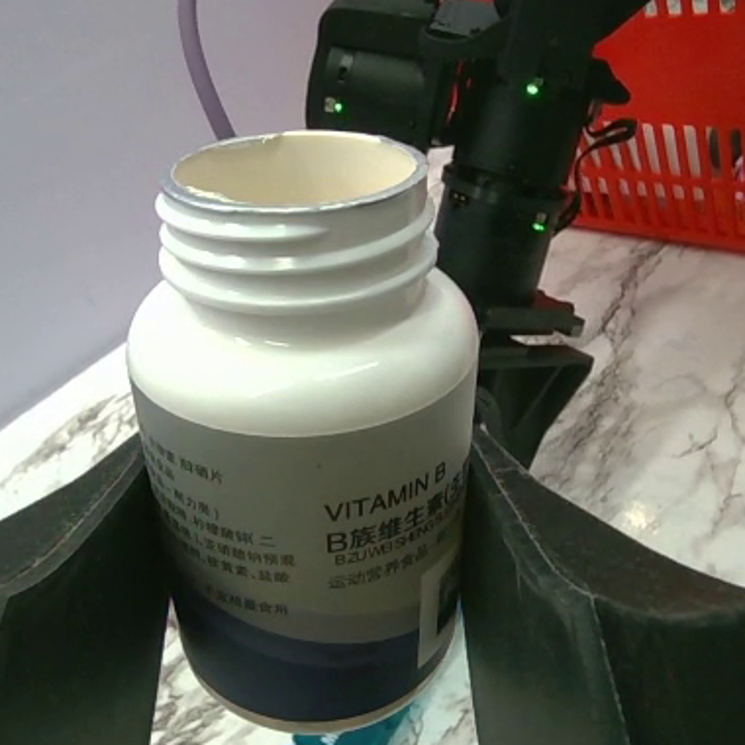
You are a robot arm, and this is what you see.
[INFO] the open white bottle real-world length: 91 millimetres
[INFO] the open white bottle physical width: 46 millimetres
[INFO] lens-to-open white bottle distance: 92 millimetres
